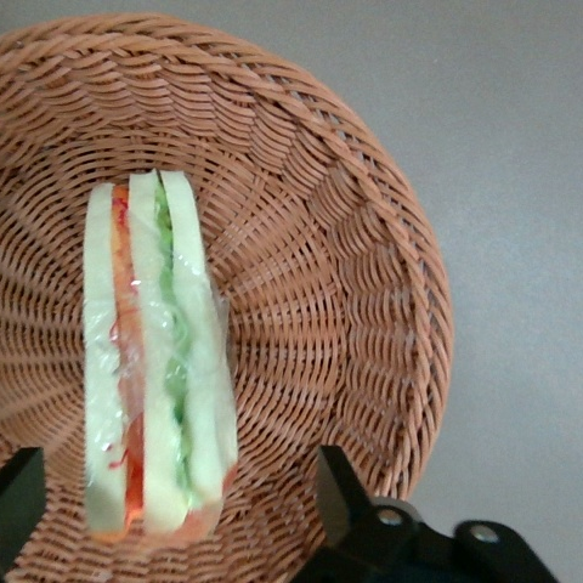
Q1. The sandwich: how wide? Use a full sentence.
A1. The estimated width of the sandwich is 2.0 inches.

Q2. Give me the longest visible dimension of the sandwich. Use a full sentence.
A2. A ruler laid along the sandwich would read about 5.6 inches.

